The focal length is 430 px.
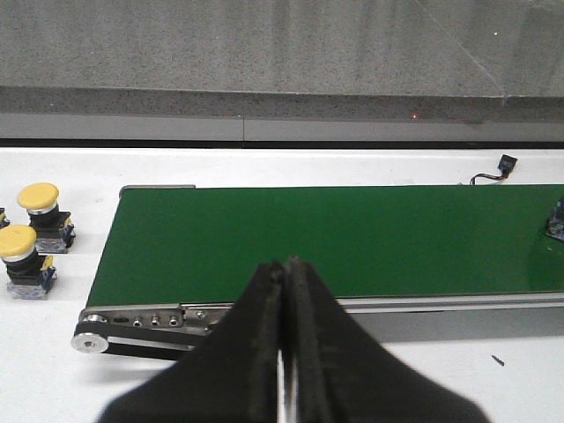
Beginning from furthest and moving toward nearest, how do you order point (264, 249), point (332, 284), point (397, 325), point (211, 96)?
point (211, 96) > point (397, 325) > point (264, 249) > point (332, 284)

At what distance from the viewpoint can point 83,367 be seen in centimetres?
38.4

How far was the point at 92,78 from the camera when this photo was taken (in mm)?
593

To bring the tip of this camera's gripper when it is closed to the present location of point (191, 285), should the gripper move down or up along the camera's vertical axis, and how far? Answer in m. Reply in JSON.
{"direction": "down", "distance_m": 0.046}

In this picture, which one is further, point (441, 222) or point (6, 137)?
point (6, 137)

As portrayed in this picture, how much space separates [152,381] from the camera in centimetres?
6.1

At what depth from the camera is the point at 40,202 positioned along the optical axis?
43.4cm

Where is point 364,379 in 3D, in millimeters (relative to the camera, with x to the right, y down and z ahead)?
(11, 26, 61)

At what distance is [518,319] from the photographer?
1.479 ft

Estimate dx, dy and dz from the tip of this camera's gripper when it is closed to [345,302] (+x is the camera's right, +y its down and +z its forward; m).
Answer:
(0.055, 0.061, 0.257)

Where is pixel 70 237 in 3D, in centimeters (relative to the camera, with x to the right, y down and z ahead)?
(-23.6, 4.9, 48.7)

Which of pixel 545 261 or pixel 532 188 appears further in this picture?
pixel 532 188

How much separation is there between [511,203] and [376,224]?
6.26 inches

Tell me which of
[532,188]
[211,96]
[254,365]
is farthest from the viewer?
[211,96]

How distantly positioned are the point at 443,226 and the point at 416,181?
0.584ft

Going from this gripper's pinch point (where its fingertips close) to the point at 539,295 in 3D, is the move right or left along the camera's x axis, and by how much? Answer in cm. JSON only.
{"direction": "right", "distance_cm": 22.8}

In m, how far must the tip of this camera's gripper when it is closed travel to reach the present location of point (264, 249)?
0.294

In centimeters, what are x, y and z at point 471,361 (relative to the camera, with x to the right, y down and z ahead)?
(17.7, 15.8, 41.1)

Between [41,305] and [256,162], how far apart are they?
0.321 metres

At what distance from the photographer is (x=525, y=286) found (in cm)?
39.1

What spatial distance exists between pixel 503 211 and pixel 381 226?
0.138 meters

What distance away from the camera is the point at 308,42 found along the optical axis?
2.414ft

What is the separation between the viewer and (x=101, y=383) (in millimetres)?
375

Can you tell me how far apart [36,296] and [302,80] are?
42.5cm

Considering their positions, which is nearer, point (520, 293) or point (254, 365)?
point (254, 365)

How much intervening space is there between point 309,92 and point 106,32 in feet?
1.220

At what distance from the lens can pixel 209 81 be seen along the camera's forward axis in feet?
1.991
